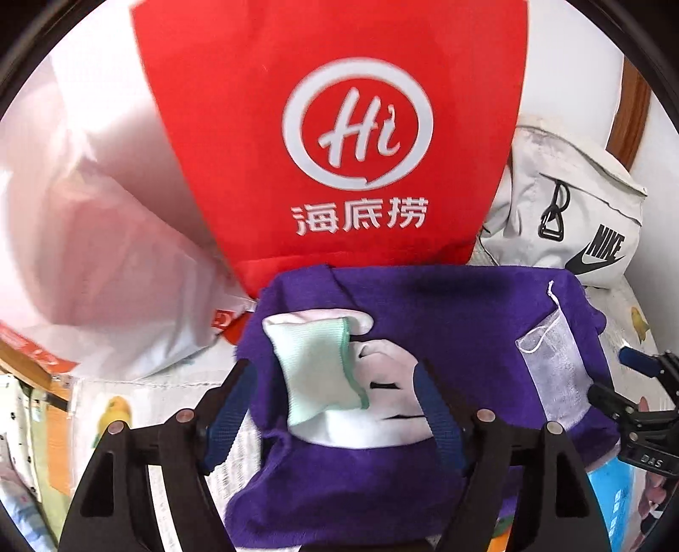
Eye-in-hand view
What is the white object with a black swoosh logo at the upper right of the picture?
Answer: A Nike bag
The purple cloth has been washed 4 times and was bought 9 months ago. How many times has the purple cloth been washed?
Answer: 4 times
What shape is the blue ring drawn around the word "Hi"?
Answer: The ring is white, and it's a circle
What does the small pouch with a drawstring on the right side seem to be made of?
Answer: It seems to be made of a thin mesh or net fabric.
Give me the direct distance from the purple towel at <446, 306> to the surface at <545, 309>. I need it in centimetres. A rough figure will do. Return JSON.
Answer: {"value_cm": 12}
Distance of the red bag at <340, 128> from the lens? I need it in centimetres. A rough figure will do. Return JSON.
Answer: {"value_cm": 12}
